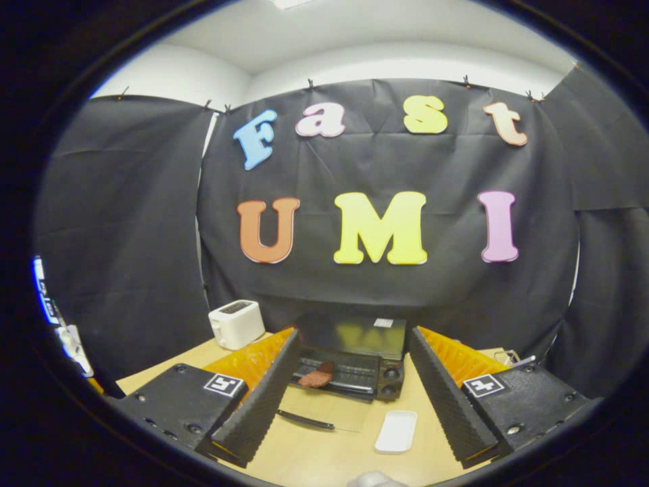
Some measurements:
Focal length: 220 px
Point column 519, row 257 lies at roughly 576 millimetres from the camera.
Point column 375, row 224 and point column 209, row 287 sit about 977 millimetres from each other.
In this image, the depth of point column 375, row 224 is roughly 794 millimetres.
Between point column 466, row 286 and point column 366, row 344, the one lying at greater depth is point column 466, row 286.
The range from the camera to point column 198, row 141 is 836 millimetres.
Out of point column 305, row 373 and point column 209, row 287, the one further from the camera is point column 209, row 287.
